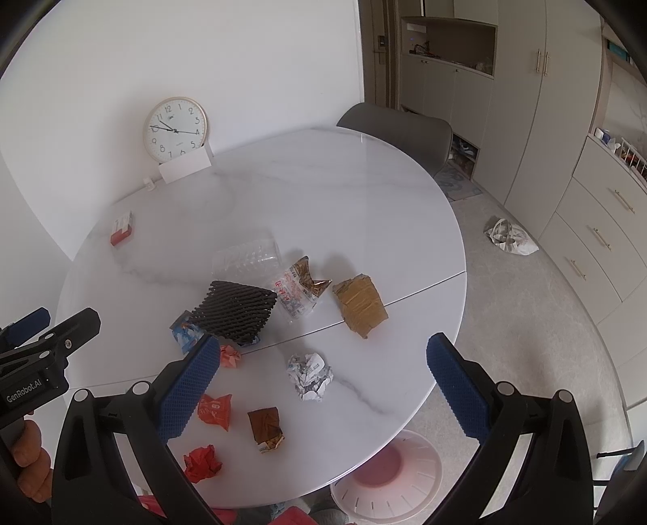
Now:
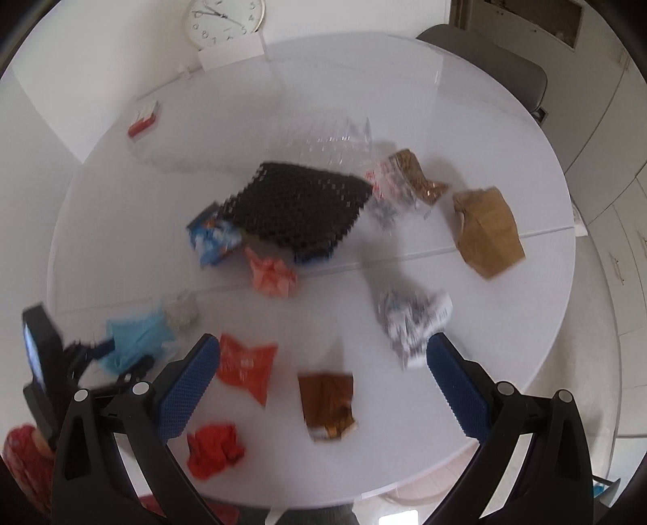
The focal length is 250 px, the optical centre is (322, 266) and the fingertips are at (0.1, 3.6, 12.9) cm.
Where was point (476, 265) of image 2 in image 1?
[356, 330]
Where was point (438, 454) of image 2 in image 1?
[348, 459]
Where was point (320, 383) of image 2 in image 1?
[260, 415]
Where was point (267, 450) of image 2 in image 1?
[234, 462]
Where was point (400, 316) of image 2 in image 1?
[293, 370]
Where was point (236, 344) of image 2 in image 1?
[208, 397]
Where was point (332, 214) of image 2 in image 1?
[253, 315]
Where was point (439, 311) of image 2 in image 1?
[313, 365]
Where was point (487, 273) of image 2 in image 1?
[363, 334]
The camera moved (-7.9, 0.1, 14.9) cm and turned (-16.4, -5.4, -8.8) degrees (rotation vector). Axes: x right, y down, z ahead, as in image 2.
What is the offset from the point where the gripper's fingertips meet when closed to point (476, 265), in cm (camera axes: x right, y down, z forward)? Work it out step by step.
Same point in image 1: (356, 330)
Lens distortion: too large to triangulate
Estimated depth ≈ 21.5 cm
Right of the camera ≈ 15.4 cm
Down from the camera ≈ -0.1 cm
From the fingertips = (right, down, depth) − fingertips = (15.4, -0.1, 21.5) − (0.1, 3.6, 12.9) = (15.3, -3.7, 8.6) cm
Would closing now pinch that exact spot? no
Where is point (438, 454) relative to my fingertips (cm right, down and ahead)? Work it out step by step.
Same point in image 1: (348, 459)
Lens distortion: too large to triangulate
Estimated depth ≈ 16.5 cm
Right of the camera ≈ 10.9 cm
Down from the camera ≈ 17.6 cm
From the fingertips = (right, down, depth) − fingertips = (10.9, 17.6, 16.5) − (0.1, 3.6, 12.9) = (10.8, 14.0, 3.6) cm
Would closing now pinch that exact spot? no
